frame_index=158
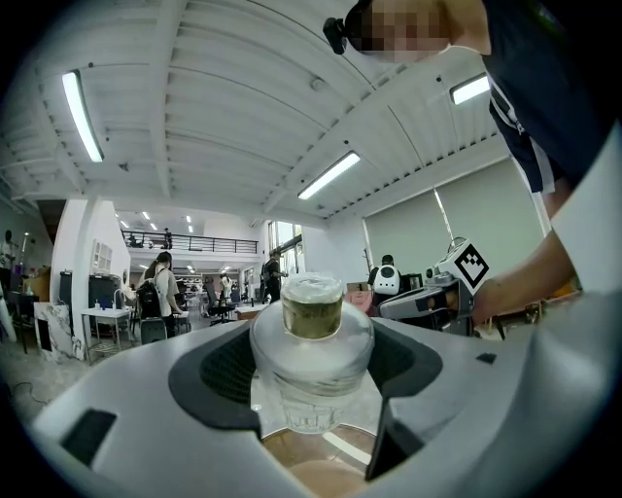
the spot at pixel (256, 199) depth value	9.7 feet
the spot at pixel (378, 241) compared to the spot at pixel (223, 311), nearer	The spot at pixel (223, 311)
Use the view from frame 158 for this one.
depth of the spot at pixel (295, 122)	4.6 feet
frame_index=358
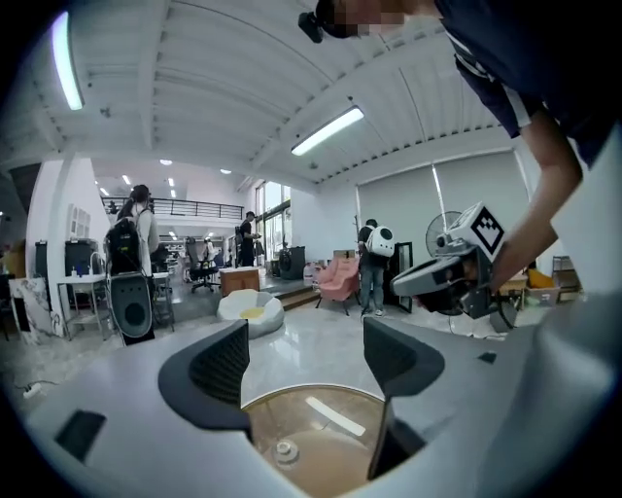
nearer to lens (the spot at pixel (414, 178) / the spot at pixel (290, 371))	The spot at pixel (290, 371)
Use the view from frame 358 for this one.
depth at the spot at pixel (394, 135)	6.7 feet
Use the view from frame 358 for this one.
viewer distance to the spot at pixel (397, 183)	9.2 feet
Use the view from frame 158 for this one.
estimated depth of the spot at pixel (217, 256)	17.6 feet
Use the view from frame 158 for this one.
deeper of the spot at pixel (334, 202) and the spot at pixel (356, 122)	The spot at pixel (334, 202)
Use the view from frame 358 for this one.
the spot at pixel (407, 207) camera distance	9.0 feet
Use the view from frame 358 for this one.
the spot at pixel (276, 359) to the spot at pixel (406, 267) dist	7.1 feet
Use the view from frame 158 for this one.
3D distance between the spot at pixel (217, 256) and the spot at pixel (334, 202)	16.3 feet
